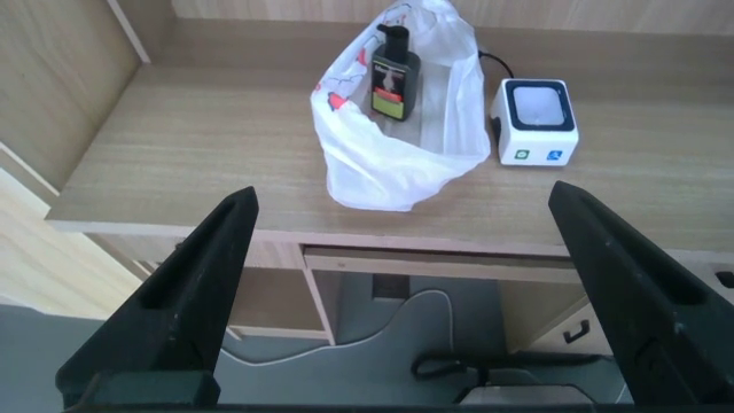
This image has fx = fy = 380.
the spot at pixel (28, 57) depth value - 19.3 inches
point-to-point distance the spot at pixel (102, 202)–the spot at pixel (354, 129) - 14.1 inches
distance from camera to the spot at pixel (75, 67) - 21.9 inches
